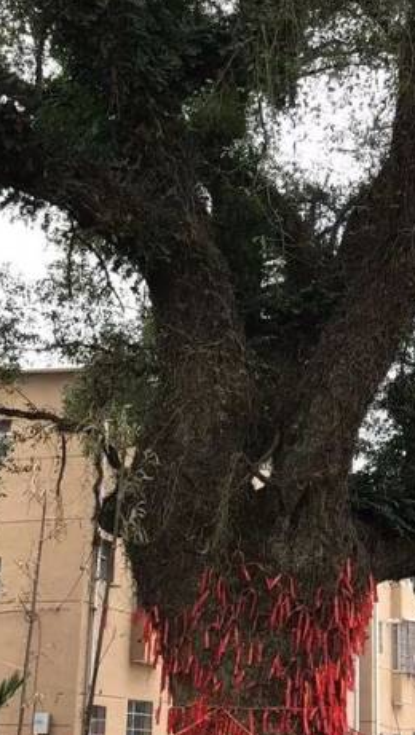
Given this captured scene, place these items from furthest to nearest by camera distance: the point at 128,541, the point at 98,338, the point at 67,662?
the point at 67,662, the point at 98,338, the point at 128,541

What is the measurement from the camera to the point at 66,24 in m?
14.5

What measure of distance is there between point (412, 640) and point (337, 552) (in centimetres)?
2793

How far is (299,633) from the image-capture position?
1415 cm

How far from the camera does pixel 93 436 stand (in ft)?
35.0

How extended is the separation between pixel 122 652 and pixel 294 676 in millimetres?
15229

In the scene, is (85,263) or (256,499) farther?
(85,263)

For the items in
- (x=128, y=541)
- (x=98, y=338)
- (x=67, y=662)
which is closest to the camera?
(x=128, y=541)

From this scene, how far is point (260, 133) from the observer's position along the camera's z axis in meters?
16.2

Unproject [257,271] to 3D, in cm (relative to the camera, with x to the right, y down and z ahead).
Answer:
(58, -110, 1656)

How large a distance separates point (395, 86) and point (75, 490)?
54.9 ft

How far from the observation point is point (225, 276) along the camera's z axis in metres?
15.3

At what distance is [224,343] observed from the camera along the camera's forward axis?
14970 mm

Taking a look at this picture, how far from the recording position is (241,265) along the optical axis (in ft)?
54.1

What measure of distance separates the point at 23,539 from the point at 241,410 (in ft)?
47.7

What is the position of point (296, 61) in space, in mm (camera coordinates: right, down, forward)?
(905, -3155, 14672)

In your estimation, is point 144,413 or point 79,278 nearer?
point 144,413

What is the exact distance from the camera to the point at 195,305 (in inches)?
596

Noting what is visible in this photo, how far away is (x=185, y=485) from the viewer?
47.8 ft

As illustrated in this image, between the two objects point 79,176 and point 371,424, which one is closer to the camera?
point 79,176

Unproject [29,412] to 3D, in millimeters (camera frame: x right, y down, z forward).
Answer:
(-2011, 493, 16717)

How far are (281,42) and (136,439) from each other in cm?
430

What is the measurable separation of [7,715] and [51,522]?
12.4 feet
